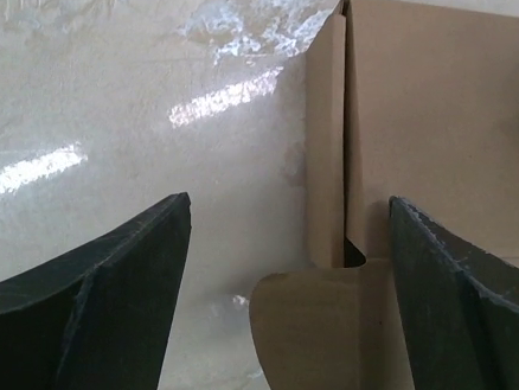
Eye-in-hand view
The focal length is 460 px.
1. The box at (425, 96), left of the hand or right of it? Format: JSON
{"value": "right"}
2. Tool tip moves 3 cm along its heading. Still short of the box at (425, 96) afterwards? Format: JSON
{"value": true}
